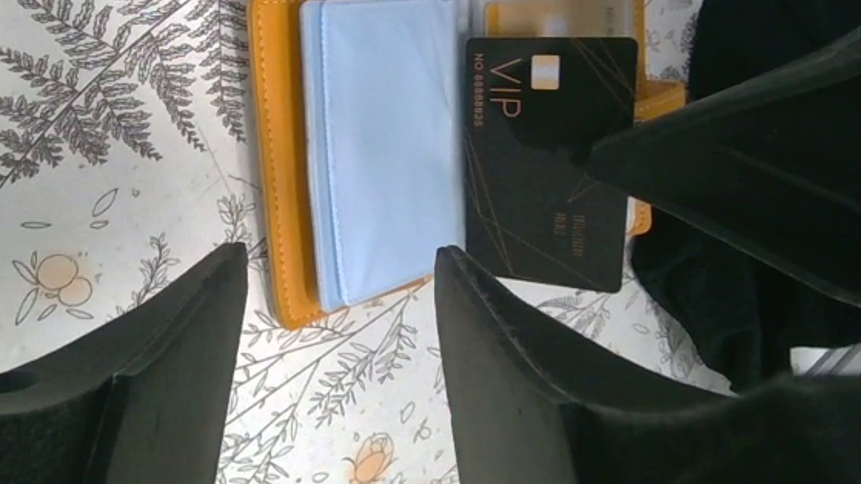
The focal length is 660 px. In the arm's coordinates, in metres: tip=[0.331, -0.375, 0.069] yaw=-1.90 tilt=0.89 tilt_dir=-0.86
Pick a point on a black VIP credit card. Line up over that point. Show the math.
Black VIP credit card: at (550, 85)
Spot straight below the gripper: (239, 212)
Error right in the picture ≈ 0.090 m
Error up in the picture ≈ 0.038 m
Picture right, in the arm's axes = (cos(yaw), sin(yaw)) = (cos(-1.90), sin(-1.90)) = (-0.323, -0.946)
Picture up, in the arm's axes = (-sin(yaw), cos(yaw)) = (0.946, -0.323)
Move = error right × picture right + error up × picture up = 0.090 × (-0.323, -0.946) + 0.038 × (0.946, -0.323) = (0.007, -0.097) m
New position = tip + move = (0.331, -0.375) + (0.007, -0.097) = (0.338, -0.472) m
Length of the move = √(0.007² + (-0.097)²) = 0.097 m
Lined up before the move (within 0.02 m)? 0.097 ≥ 0.02, so no
